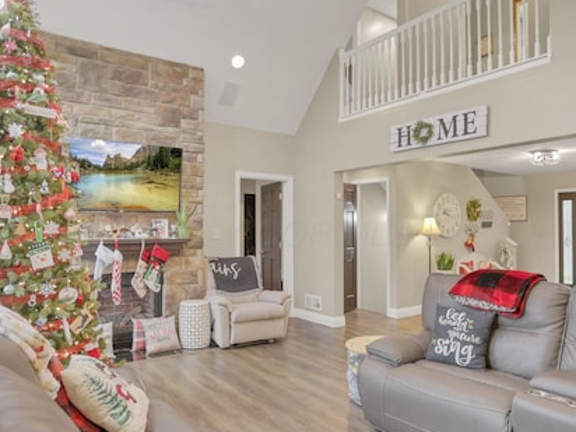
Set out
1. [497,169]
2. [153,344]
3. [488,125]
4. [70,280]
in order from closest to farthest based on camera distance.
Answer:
[70,280] → [488,125] → [153,344] → [497,169]

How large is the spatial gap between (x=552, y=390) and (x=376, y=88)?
4.23 meters

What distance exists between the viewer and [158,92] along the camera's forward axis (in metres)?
5.41

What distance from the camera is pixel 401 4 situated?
6.39m

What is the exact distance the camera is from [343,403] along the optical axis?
3.19 metres

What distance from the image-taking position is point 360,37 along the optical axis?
22.9 feet

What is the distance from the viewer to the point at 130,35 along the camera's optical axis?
5.06 meters

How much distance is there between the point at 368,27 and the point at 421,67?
1864 mm

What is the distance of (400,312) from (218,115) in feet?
12.9

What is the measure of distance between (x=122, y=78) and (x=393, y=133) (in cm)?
321

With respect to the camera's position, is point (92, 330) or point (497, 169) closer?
point (92, 330)

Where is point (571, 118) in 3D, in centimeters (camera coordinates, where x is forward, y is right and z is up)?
(334, 232, 80)

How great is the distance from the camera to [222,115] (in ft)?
20.0

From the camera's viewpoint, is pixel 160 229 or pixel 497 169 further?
pixel 497 169

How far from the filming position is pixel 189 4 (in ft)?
16.1

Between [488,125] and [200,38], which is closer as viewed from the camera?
[488,125]

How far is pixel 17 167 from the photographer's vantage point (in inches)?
103

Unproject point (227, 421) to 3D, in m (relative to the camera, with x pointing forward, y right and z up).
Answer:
(2.95, -0.42, -1.43)

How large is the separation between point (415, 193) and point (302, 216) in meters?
1.84

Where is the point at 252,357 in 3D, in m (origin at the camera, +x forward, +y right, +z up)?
(4.48, -0.36, -1.50)

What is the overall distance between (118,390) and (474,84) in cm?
396

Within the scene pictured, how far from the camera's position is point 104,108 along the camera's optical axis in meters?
5.07

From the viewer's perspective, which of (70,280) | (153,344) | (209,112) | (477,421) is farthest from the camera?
(209,112)
